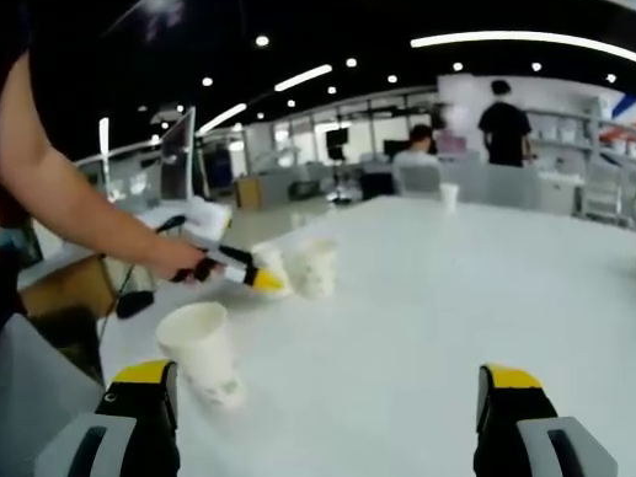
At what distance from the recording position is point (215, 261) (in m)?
0.370

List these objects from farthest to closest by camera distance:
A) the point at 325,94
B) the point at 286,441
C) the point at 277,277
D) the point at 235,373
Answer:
the point at 325,94 → the point at 277,277 → the point at 235,373 → the point at 286,441

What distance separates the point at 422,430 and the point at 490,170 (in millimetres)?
1025

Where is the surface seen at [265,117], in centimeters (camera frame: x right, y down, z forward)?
(-131.5, -301.0, 586.9)

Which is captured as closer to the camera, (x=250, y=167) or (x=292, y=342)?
(x=292, y=342)

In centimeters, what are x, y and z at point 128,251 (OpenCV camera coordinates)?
(-28.0, 1.5, 31.0)

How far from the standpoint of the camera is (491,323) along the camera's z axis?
279 mm

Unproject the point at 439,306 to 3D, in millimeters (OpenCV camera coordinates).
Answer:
(179, 99, 344)

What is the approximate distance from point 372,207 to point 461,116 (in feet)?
8.113

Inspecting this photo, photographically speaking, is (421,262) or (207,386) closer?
(207,386)

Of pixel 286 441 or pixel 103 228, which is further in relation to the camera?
pixel 103 228

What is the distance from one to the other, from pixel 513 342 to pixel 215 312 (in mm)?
346

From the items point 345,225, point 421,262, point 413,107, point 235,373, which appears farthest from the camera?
point 413,107

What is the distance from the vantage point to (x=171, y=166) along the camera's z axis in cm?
62.9

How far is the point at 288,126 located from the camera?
18.428 ft

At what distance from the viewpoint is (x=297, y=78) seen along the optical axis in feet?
12.982

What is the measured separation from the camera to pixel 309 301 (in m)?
0.413

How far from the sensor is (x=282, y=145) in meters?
5.767

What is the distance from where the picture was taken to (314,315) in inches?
14.73

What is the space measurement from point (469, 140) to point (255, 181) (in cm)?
401.4

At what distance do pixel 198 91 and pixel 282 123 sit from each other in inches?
86.18

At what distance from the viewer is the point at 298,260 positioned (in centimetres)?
40.7

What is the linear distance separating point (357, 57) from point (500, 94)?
2.866 m
